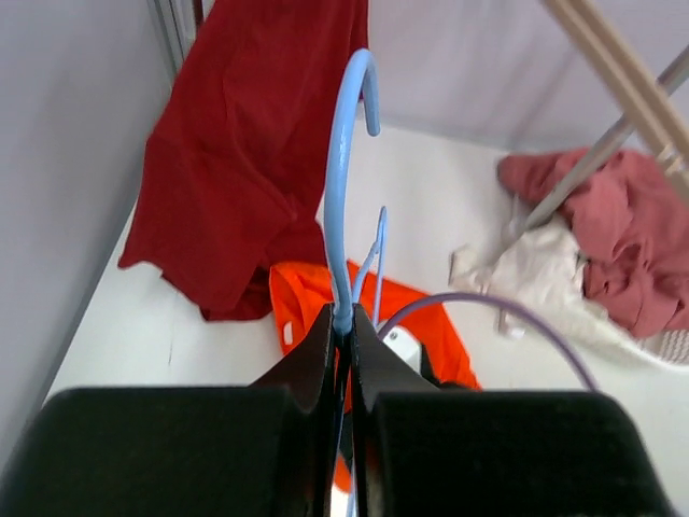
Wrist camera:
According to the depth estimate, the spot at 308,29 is 41.2 centimetres from the camera.
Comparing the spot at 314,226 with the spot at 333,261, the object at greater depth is the spot at 314,226.
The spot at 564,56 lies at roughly 64.5 centimetres from the camera.
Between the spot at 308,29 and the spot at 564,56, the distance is 45.0 centimetres.
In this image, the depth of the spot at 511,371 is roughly 60.4 centimetres.
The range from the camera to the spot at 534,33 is 61.9 centimetres.
